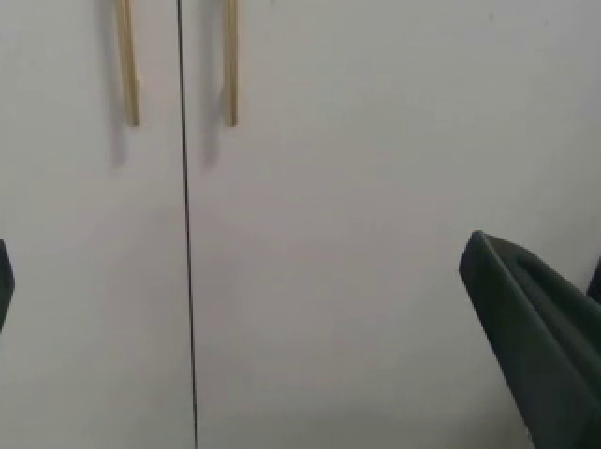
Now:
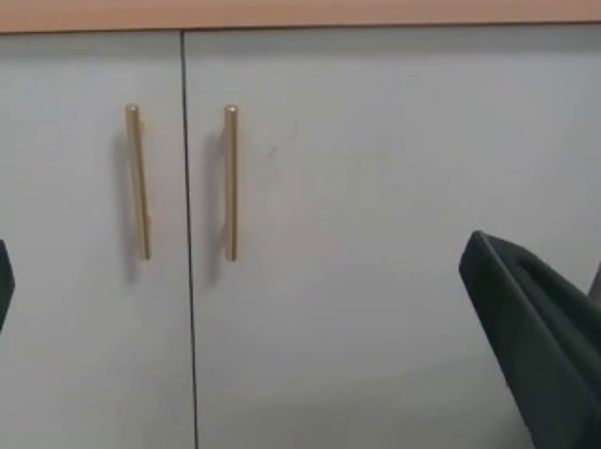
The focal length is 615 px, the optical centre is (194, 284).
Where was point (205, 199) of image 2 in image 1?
[200, 56]
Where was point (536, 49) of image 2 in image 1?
out of view
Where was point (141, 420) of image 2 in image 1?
[131, 336]
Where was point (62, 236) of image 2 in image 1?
[40, 106]
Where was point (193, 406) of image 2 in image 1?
[189, 320]
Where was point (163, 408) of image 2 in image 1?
[156, 322]
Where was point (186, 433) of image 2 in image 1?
[181, 352]
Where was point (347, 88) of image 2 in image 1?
out of view
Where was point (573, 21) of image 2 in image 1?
out of view
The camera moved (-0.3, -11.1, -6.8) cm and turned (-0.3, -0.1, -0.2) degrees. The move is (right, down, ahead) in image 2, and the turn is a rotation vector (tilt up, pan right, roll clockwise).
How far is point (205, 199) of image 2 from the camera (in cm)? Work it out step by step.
Match in image 1: (200, 56)
Lens distortion: small
With the camera's turn undone = (200, 56) rotated by (0.3, 0.1, 0.2) degrees = (202, 52)
Parallax in y = 52 − 199 = -147 px
Pixels from centre = 52 − 284 = -232 px
Depth = (focal length × move down − pixels from centre × move ahead) ÷ parallax = (615 × (-11.1) − (-232) × (-6.8)) ÷ (-147) = (-6826.5 − 1577.6) ÷ (-147) = -8404.1 ÷ (-147) = 57.2 cm
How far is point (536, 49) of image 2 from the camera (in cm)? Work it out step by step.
Match in image 1: out of view, so can't triangulate
Depth by eye ≈ 47.6 cm
